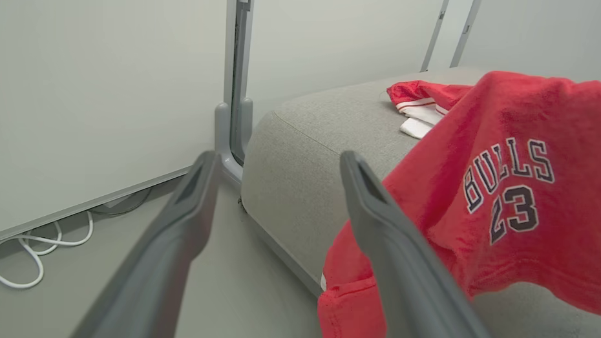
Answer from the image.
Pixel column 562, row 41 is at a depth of 42 in.
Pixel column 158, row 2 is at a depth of 22 in.
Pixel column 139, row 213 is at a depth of 30 in.
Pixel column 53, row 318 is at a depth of 21 in.
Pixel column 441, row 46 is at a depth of 55 in.
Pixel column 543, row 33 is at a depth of 43 in.
